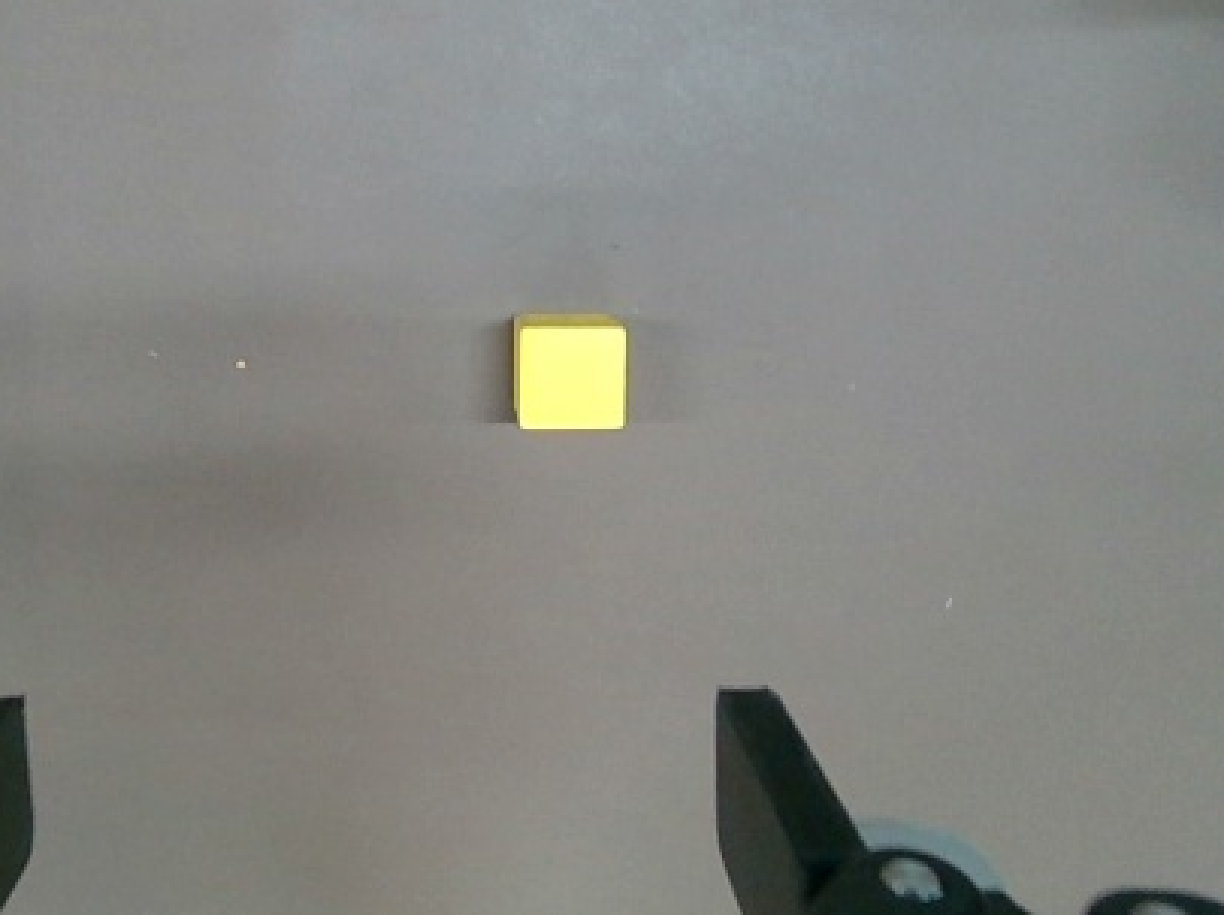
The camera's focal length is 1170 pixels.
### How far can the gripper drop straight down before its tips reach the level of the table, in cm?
43.7 cm.

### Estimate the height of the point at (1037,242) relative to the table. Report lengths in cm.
0.0 cm.

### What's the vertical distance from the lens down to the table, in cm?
59.3 cm.

